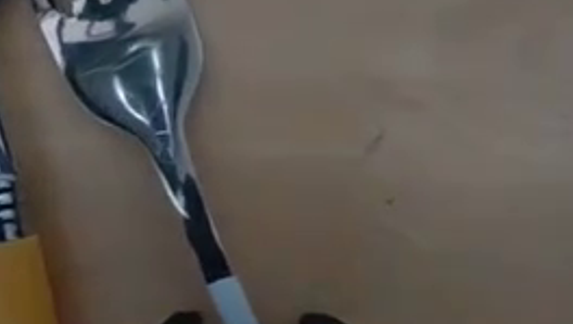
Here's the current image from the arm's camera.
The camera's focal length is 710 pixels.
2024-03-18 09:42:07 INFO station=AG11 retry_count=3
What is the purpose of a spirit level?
A spirit level is used to check whether a surface is horizontal or vertical.
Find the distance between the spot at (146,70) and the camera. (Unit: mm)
96 mm
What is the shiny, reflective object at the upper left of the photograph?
It is a metal eating utensil whose head is partly out of view.
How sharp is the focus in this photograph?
Soft and somewhat blurry.
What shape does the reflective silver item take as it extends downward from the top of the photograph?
It is broad and rounded at the top and tapers into a narrow, straight handle.
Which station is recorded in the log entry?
The recorded station is AG11.
